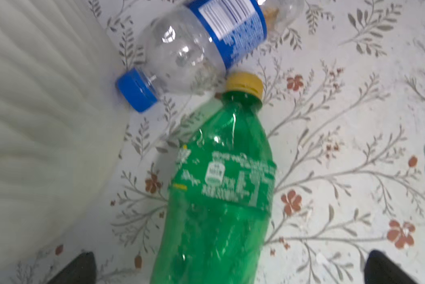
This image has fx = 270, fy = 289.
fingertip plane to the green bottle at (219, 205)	58 mm
